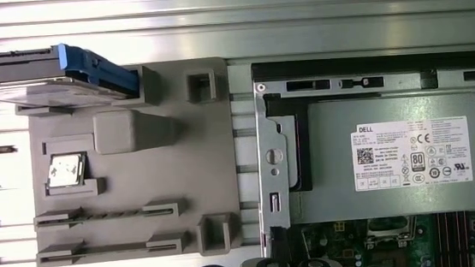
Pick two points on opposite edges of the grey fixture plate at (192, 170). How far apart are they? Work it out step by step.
Physical span ≈ 21.7 cm
Edge pixels: (33, 171), (234, 152)
Span in pixels = sqrt((234 - 33)^2 + (171 - 152)^2) = 202 px
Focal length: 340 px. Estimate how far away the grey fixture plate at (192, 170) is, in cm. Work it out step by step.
Depth = focal length * physical span / span in pixels = 340 * 21.7 / 202 = 36.5 cm
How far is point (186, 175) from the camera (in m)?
0.36
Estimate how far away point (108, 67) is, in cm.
26.7
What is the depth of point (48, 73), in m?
0.22
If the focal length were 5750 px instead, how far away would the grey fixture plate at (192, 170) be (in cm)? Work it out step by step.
Depth = focal length * physical span / span in pixels = 5750 * 21.7 / 202 = 617.7 cm
